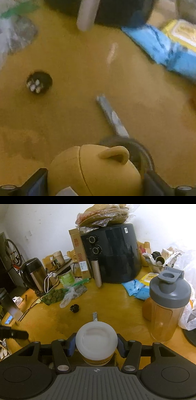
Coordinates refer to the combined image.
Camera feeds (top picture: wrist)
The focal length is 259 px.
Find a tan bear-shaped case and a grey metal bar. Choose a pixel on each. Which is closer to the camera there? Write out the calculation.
Tan bear-shaped case: pixel (95, 190), depth ≈ 12.1 cm
Grey metal bar: pixel (111, 115), depth ≈ 39.7 cm
Depths: 12.1 < 39.7
Closer to the camera: tan bear-shaped case
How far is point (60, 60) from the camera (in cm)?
45.6
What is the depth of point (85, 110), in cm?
40.5
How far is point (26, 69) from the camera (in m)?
0.427
